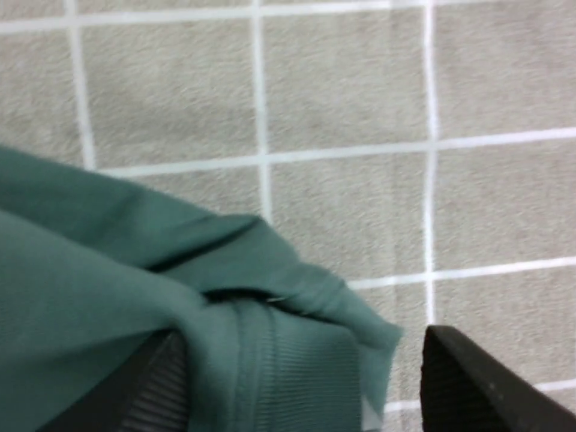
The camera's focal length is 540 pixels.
please estimate depth for the surface at (560, 42)
=> 6.1 inches
The surface at (87, 233) is how far from the camera?
=> 5.7 inches
Is the surface at (426, 365) set back farther from the camera than the surface at (555, 95)? Write 1 for yes and 0 for no.
=> 0
How distant is the surface at (514, 310) from the surface at (560, 42)?
=> 3.1 inches
Quick check: how far is the surface at (87, 233) from the surface at (126, 186)?
=> 0.6 inches
Can you measure the surface at (555, 95) to the surface at (458, 279)?
=> 2.3 inches
